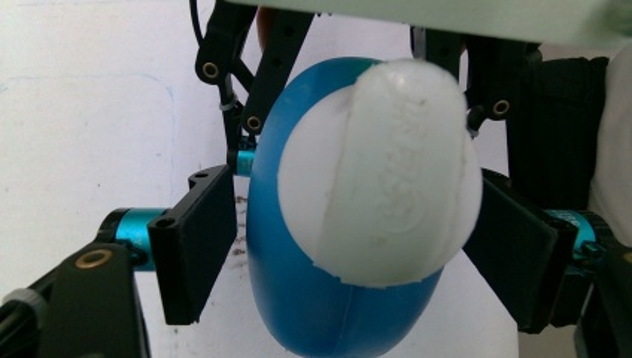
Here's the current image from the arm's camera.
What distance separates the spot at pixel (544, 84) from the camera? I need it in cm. 38.9 cm
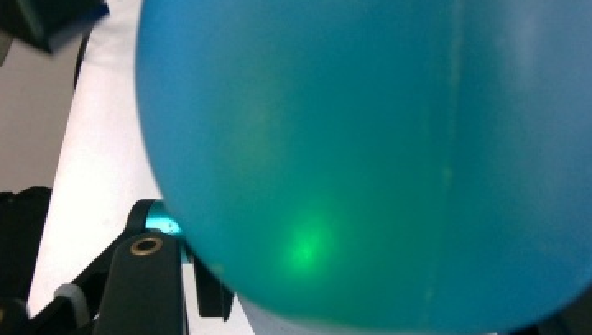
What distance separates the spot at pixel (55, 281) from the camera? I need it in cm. 21.7 cm
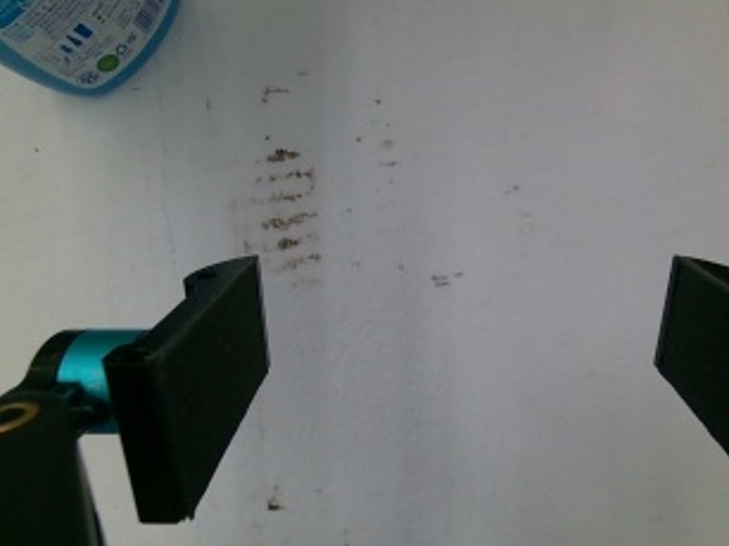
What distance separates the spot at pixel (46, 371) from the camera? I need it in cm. 8.2 cm
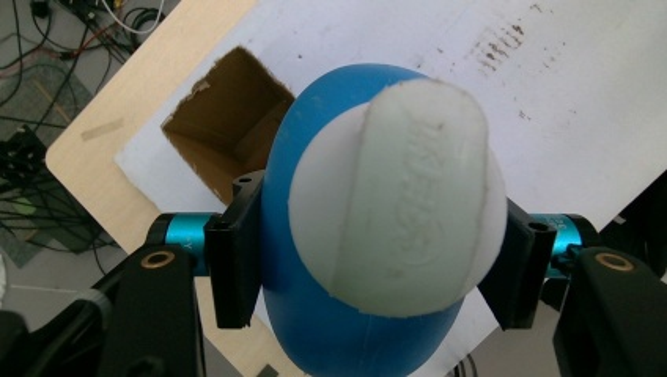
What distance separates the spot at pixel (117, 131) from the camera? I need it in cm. 45.6 cm
